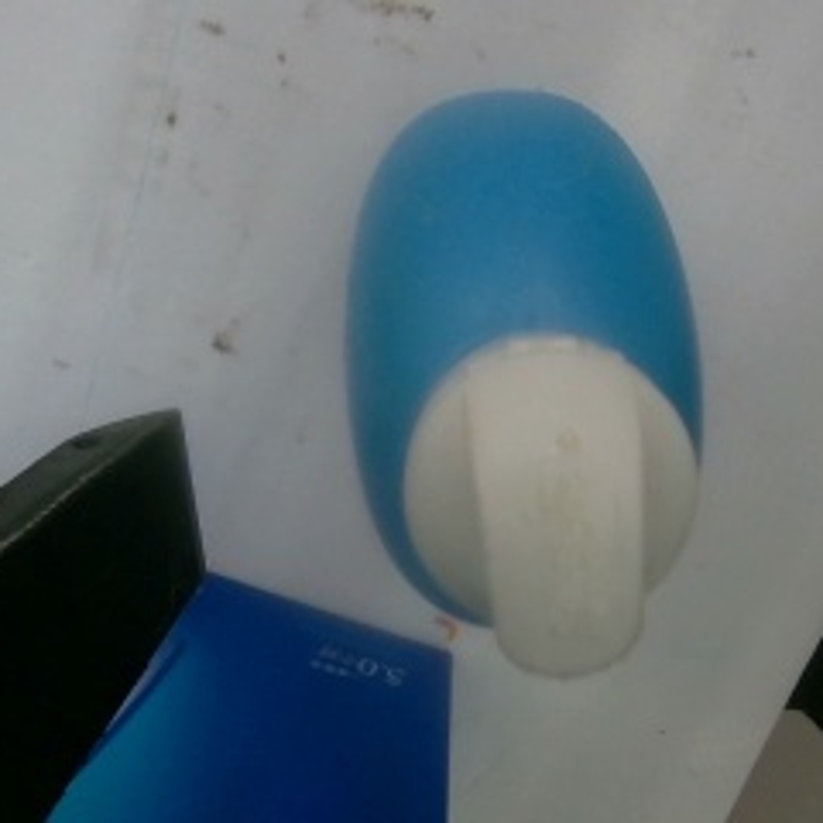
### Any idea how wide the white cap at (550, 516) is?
about 3 cm

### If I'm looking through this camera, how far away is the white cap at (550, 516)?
about 8 cm

